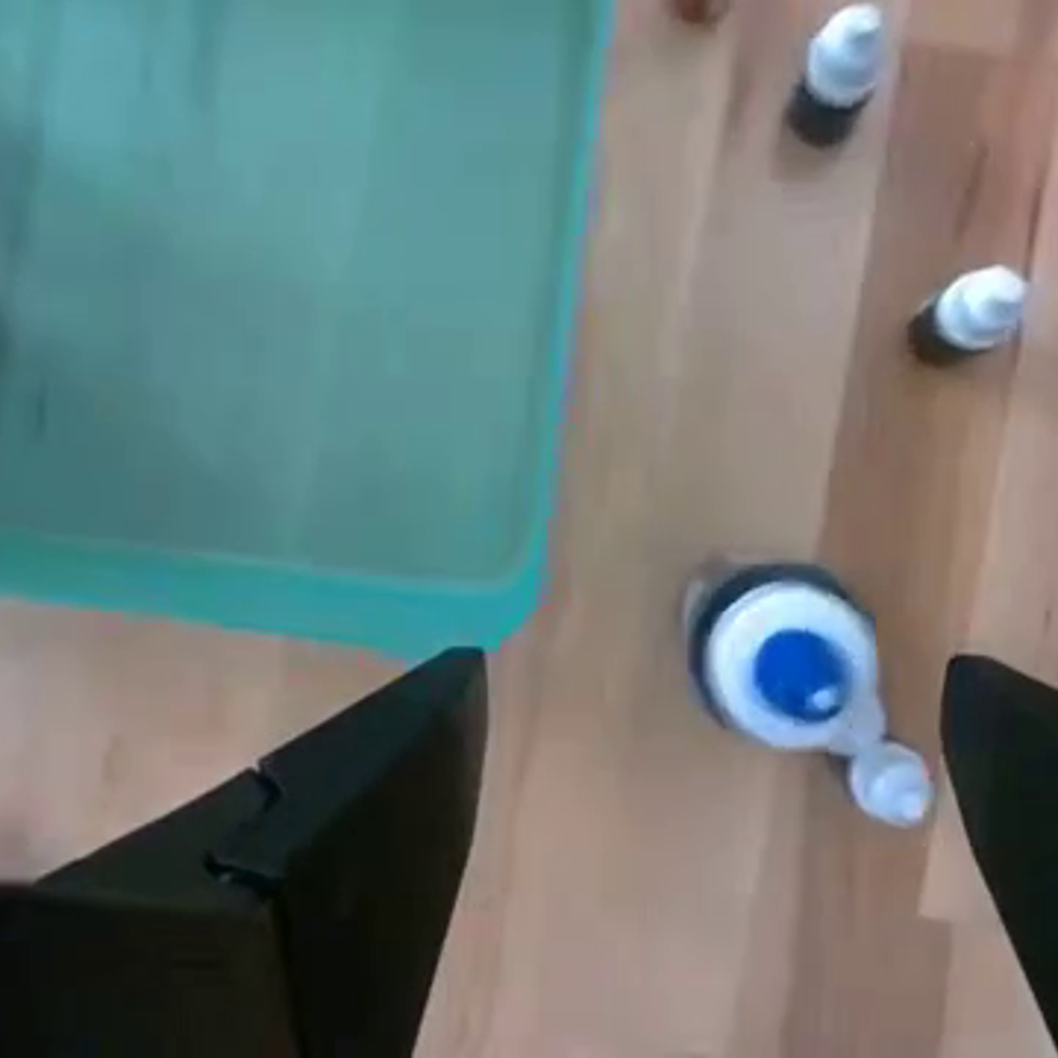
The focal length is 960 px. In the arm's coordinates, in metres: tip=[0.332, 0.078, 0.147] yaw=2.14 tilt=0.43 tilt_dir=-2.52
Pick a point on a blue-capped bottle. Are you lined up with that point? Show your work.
Blue-capped bottle: pixel (780, 633)
Spot straight below the gripper: (717, 677)
Error right in the image: about 0.011 m
Error up in the image: about 0.007 m
Image right, in the arm's axes = (cos(yaw), sin(yaw)) = (cos(2.14), sin(2.14)) = (-0.539, 0.842)
Image up, in the arm's axes = (-sin(yaw), cos(yaw)) = (-0.842, -0.539)
Move = error right * image right + error up * image up = 0.011 * (-0.539, 0.842) + 0.007 * (-0.842, -0.539) = (-0.012, 0.005) m
Goal = tip + move = (0.332, 0.078) + (-0.012, 0.005) = (0.320, 0.083) m
Distance to move = sqrt((-0.012)^2 + 0.005^2) = 0.013 m
Lined up (within 0.02 m)? 0.013 < 0.02, so yes
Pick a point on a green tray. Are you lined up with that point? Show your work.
Green tray: pixel (239, 221)
Spot straight below the gripper: (717, 677)
Error right in the image: about -0.125 m
Error up in the image: about 0.117 m
Image right, in the arm's axes = (cos(yaw), sin(yaw)) = (cos(2.14), sin(2.14)) = (-0.539, 0.842)
Image up, in the arm's axes = (-sin(yaw), cos(yaw)) = (-0.842, -0.539)
Move = error right * image right + error up * image up = -0.125 * (-0.539, 0.842) + 0.117 * (-0.842, -0.539) = (-0.031, -0.168) m
Goal = tip + move = (0.332, 0.078) + (-0.031, -0.168) = (0.301, -0.090) m
Distance to move = sqrt((-0.031)^2 + (-0.168)^2) = 0.171 m
Lined up (within 0.02 m)? 0.171 >= 0.02, so no
